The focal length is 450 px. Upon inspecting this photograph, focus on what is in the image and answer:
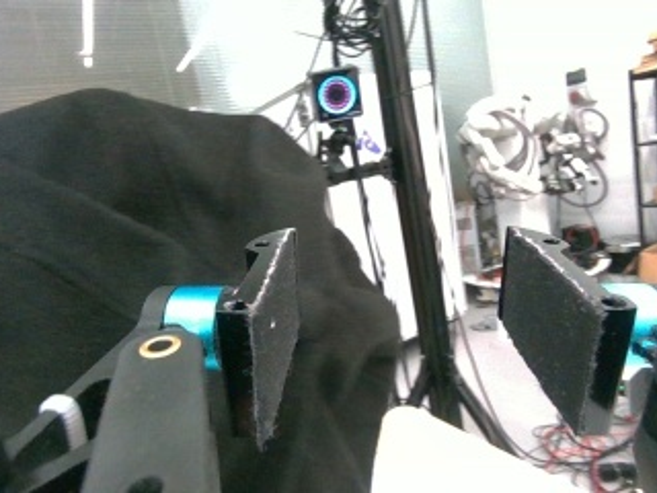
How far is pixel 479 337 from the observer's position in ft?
7.78

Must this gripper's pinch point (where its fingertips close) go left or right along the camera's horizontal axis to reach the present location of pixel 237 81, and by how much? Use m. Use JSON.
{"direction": "left", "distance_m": 0.544}

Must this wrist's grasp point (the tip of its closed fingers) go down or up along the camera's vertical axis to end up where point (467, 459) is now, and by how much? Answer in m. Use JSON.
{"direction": "down", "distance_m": 0.250}

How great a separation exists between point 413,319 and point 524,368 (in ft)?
2.71

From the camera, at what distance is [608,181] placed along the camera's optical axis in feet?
9.84

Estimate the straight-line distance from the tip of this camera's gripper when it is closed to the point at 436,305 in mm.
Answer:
1329

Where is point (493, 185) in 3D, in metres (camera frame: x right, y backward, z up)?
(1.061, -2.801, 0.389)

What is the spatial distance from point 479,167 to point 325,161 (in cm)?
172.7

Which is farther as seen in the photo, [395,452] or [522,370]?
[522,370]

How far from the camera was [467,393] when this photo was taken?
1.38m

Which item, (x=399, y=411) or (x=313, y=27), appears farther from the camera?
(x=313, y=27)

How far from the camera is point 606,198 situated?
303.5cm

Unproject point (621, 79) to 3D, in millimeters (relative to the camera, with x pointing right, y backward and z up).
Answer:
(1944, -2834, 1114)

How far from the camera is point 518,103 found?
2794 mm

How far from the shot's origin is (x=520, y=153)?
9.035 feet

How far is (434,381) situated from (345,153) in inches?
30.52

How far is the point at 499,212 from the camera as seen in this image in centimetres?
298.4

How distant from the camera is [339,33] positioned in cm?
122.9

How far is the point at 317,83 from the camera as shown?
1.13 metres

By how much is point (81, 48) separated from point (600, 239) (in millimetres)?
3403

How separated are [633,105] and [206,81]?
2615 millimetres

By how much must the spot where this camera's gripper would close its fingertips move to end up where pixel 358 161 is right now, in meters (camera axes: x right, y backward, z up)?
(0.072, -1.176, 0.255)

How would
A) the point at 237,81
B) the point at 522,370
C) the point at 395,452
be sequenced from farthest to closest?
the point at 237,81, the point at 522,370, the point at 395,452

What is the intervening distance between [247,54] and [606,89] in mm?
2386

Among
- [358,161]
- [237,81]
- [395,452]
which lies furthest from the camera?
[237,81]

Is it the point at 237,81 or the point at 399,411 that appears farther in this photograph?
the point at 237,81

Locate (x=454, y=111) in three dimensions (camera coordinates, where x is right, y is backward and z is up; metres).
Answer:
(0.912, -3.163, 0.970)
